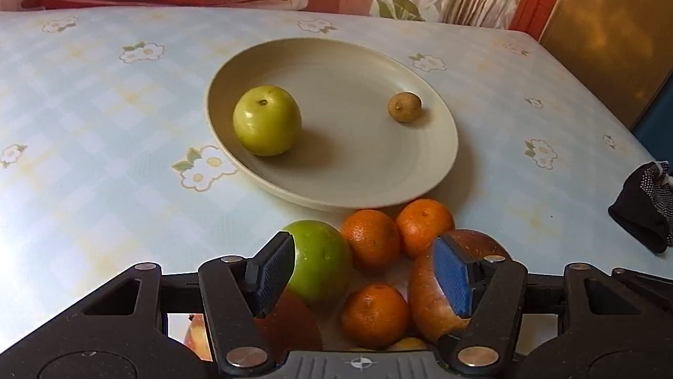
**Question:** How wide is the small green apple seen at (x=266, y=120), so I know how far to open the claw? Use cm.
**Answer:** 4.5 centimeters

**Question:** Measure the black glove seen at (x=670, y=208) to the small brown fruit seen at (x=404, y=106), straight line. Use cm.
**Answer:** 31.5 centimeters

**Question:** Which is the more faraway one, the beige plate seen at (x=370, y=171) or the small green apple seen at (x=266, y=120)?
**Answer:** The beige plate

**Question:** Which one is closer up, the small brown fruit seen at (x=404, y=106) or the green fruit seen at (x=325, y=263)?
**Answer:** The green fruit

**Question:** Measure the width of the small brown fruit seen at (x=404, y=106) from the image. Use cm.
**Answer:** 2.9 centimeters

